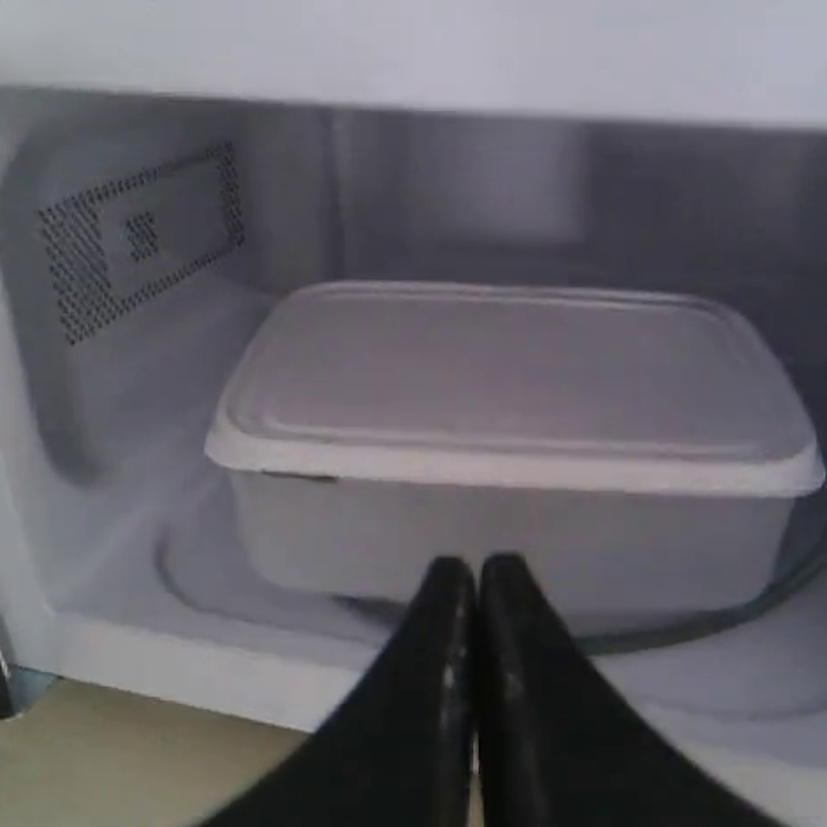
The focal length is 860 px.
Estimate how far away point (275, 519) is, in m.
0.272
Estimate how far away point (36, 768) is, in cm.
28.9
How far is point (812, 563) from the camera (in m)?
0.295
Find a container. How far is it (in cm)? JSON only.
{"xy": [511, 377], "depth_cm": 29.5}
